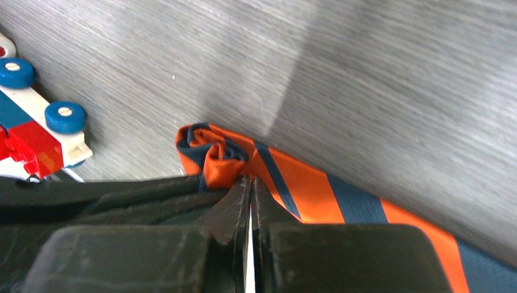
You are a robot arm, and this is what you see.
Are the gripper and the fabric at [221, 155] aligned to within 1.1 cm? no
